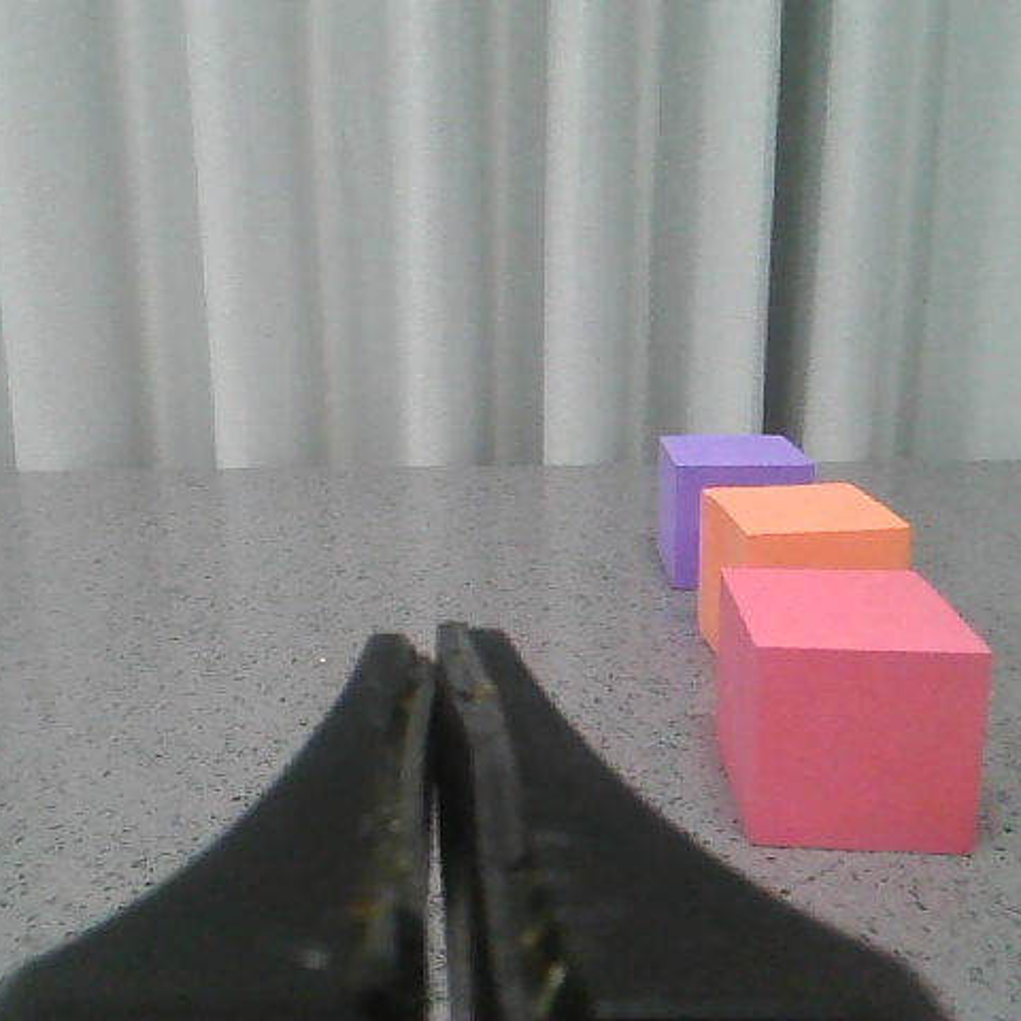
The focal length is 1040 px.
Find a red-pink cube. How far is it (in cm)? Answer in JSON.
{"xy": [851, 675], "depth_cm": 27.5}
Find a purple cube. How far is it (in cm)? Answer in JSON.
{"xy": [696, 462], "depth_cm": 47.0}
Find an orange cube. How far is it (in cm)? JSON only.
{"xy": [824, 522], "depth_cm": 37.2}
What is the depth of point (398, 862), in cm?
7.3
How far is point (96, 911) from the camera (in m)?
0.27
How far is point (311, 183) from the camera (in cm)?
69.8
